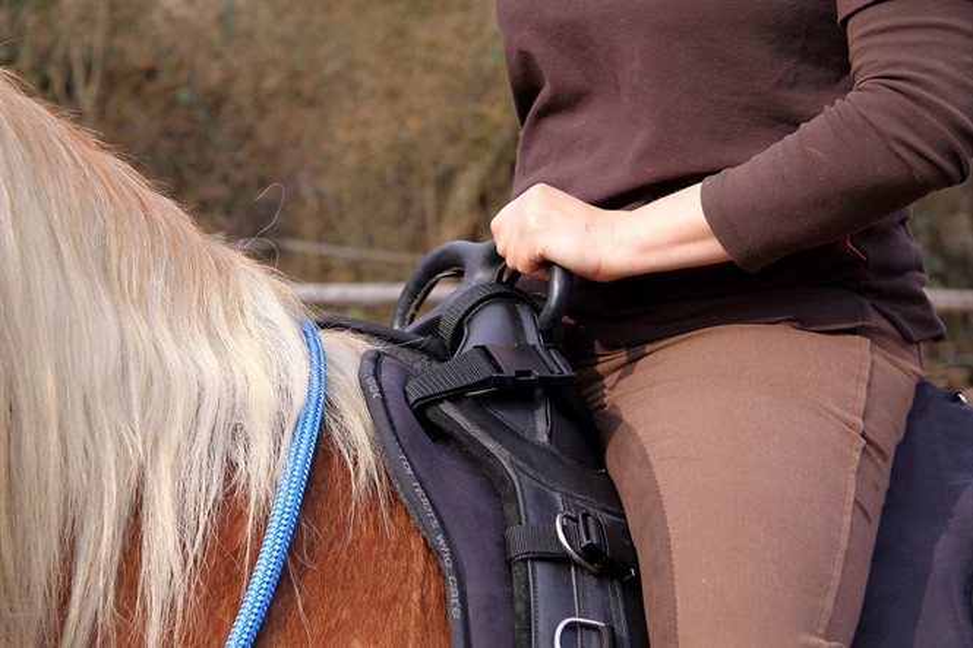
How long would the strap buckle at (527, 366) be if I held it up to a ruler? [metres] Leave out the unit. 0.08
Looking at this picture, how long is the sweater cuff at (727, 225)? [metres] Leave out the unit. 0.08
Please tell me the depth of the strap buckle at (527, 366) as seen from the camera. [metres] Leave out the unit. 1.38
